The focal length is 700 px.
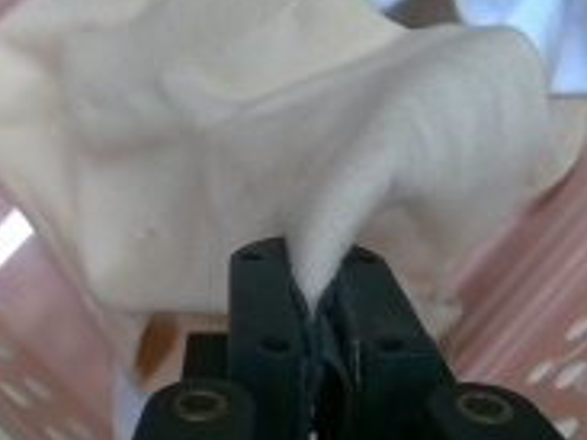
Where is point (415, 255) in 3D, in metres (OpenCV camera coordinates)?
(0.027, 0.008, 0.157)

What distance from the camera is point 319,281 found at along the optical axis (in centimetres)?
10.7

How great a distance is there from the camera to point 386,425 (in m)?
0.08

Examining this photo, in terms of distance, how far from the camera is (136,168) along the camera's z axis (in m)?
0.17

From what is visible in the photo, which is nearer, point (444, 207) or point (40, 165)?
point (444, 207)

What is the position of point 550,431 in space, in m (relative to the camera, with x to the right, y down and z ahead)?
(0.025, 0.021, 0.070)

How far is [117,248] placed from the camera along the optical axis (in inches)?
6.73

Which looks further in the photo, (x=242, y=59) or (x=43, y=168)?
(x=43, y=168)

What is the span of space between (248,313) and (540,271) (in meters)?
0.14

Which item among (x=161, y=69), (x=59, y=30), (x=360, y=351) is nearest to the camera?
(x=360, y=351)

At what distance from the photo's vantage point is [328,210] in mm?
113

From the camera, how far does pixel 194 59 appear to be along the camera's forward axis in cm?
16.4

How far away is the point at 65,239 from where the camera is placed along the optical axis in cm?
18.4

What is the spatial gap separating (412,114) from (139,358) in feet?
0.32

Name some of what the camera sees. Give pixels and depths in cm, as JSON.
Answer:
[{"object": "peach cloth", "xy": [238, 133], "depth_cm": 15.3}]

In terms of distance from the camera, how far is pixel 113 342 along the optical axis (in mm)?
179

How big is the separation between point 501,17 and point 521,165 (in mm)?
57

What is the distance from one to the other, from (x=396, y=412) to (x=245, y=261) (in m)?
0.04
